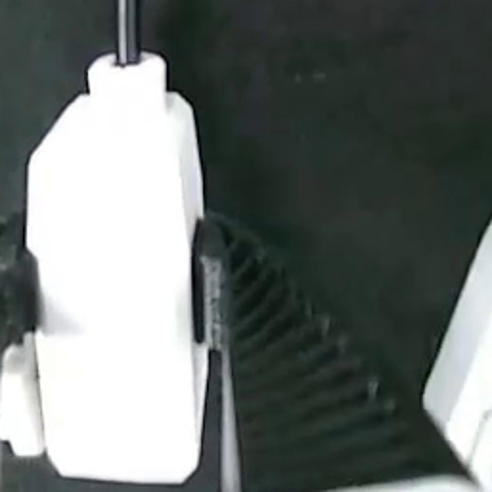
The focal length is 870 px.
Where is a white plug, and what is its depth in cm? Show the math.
Pixel: (117, 186)
Endpoints: (40, 273), (193, 268)
Apparent size = sqrt((193 - 40)^2 + (273 - 268)^2) = 153 px
Actual size ≈ 2.0 cm
Depth = focal length * actual size / apparent size = 870 * 2.0 / 153 = 11.4 cm
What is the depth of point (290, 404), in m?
0.093
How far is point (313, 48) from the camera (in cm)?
12.2
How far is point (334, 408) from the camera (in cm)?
9.2
